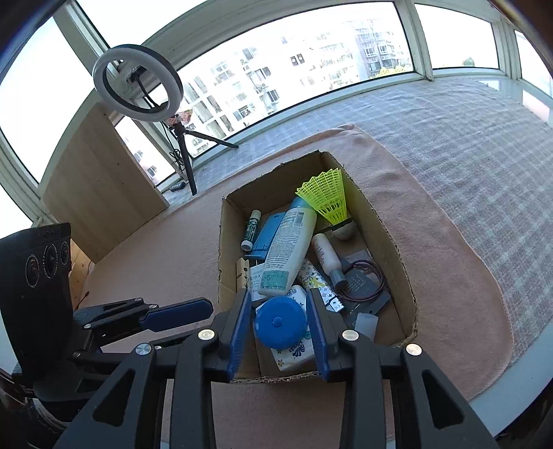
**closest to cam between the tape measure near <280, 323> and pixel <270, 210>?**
The tape measure near <280, 323>.

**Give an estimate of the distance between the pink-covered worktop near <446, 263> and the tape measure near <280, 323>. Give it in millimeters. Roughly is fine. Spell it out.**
One hundred ninety millimetres.

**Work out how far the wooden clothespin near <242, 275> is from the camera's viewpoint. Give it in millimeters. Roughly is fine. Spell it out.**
Two hundred forty-six millimetres.

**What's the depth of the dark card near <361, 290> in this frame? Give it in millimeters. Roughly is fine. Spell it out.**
Two hundred one millimetres.

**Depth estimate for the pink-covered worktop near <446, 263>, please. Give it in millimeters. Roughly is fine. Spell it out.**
One hundred eighty millimetres.

